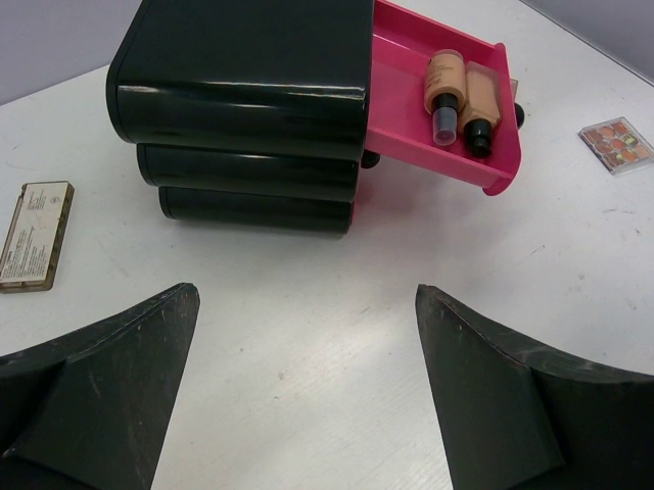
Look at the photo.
How far in front of the tool tip does the tan case at column 36, row 235 sit along the gripper's axis, ignoring sideways offset? (Unit: millimetres) -> 191 millimeters
Does the TCP fall short of the black box at column 240, row 92 after 100 millimeters along its heading? -> yes
my fingertips and the pink drawer at column 404, row 102, less than 200 millimeters apart? -> no
Should the end effector go left or right so it's aligned with the black box at column 240, row 92? -> left
